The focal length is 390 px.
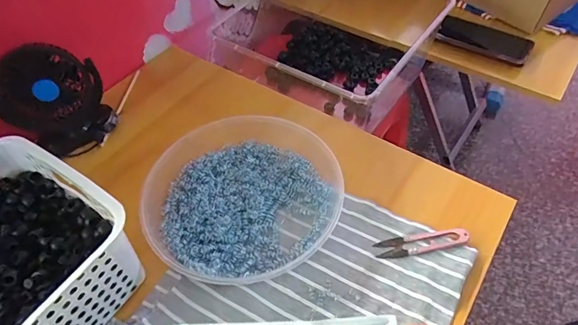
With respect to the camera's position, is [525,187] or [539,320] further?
[525,187]

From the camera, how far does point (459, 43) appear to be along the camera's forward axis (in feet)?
2.333

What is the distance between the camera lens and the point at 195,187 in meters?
0.485

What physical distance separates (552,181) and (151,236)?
3.800 feet

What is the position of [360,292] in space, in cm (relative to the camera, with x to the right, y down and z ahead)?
(7.5, 13.6, 41.1)

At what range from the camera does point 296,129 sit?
50.8cm

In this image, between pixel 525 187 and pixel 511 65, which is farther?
pixel 525 187

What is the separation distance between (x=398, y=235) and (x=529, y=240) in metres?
0.777

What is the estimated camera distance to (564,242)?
1023 millimetres

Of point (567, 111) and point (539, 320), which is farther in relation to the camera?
point (567, 111)

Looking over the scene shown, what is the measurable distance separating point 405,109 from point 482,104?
671 millimetres

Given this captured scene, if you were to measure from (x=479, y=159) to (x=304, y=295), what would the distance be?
0.985 metres

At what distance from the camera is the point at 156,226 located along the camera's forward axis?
0.444 metres

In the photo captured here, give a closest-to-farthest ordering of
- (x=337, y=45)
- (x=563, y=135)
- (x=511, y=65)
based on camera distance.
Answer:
(x=511, y=65), (x=337, y=45), (x=563, y=135)

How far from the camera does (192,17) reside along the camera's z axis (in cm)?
72.2

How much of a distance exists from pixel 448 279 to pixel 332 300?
0.122 m

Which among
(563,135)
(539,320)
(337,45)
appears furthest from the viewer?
(563,135)

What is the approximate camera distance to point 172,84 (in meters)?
0.609

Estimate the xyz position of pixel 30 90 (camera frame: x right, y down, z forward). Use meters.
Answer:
(-0.321, -0.089, 0.489)

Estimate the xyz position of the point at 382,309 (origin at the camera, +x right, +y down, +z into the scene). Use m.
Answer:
(0.095, 0.150, 0.401)

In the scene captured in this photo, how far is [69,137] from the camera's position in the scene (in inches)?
21.54

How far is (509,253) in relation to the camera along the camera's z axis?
3.304 ft

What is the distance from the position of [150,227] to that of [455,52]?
59.7cm
